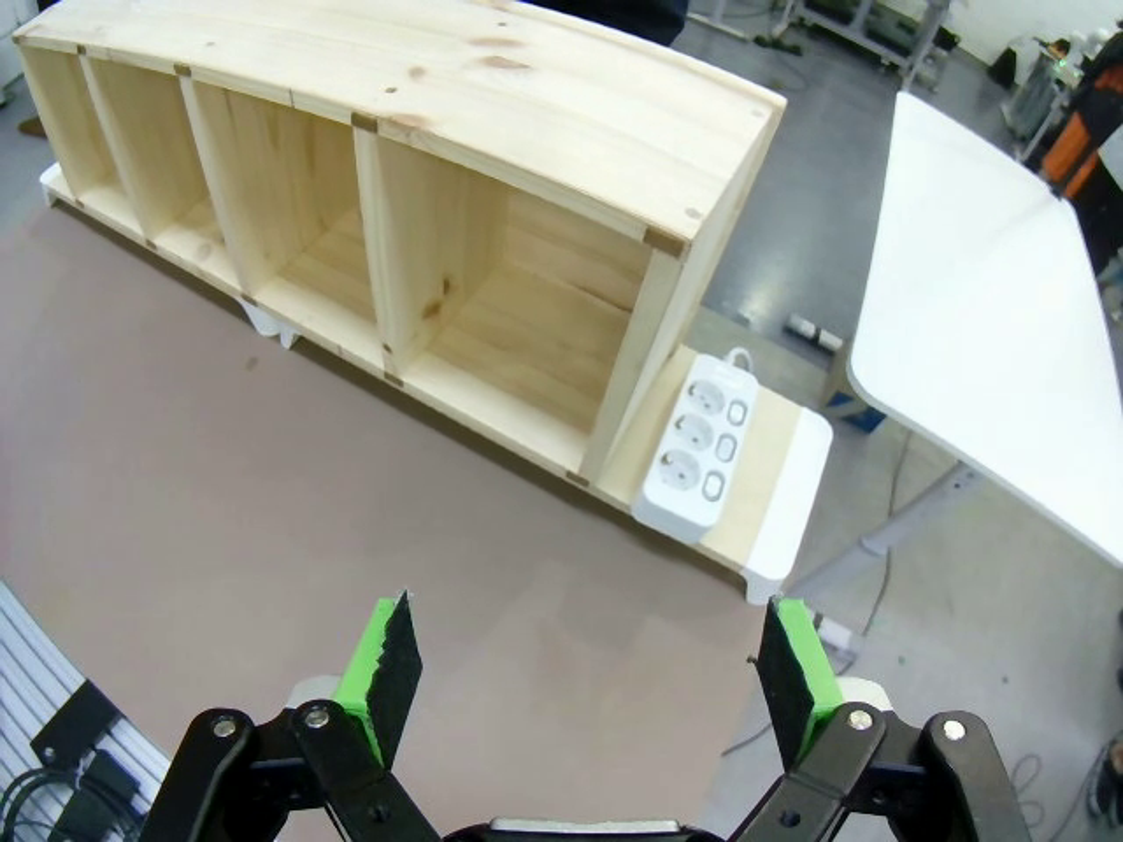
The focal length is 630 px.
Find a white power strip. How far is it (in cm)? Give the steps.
Location: (700, 444)
Endpoints: (661, 434), (734, 464)
Apparent span = sqrt((734 - 661)^2 + (464 - 434)^2) = 79 px
Real span ≈ 6.9 cm
Depth = focal length * real span / apparent span = 630 * 6.9 / 79 = 55.0 cm
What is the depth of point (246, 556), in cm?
52.1
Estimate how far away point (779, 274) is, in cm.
222.9
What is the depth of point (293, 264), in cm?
61.1
